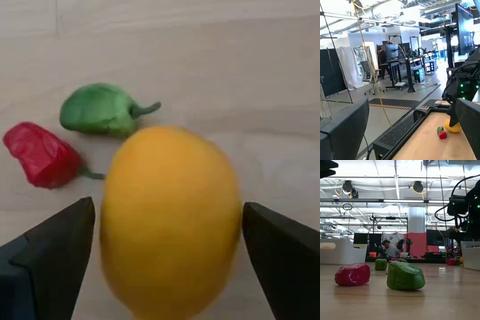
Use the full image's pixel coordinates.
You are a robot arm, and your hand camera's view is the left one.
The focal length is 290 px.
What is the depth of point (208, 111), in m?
0.147
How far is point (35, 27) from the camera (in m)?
0.160
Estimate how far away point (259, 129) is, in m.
0.144
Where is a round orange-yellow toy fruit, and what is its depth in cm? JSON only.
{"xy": [170, 218], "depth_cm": 9.3}
